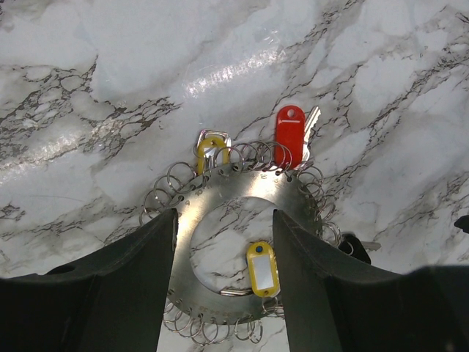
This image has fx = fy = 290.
Input: If the arm picks up the red tag at x=290, y=116 and sets it down on the yellow key at x=210, y=142, is its sideways motion in the image leftward?
A. yes
B. no
Output: A
Input: Which one, the yellow key at x=210, y=142 or the red tag at x=290, y=116, is not the rightmost of the two?
A. the red tag
B. the yellow key
Output: B
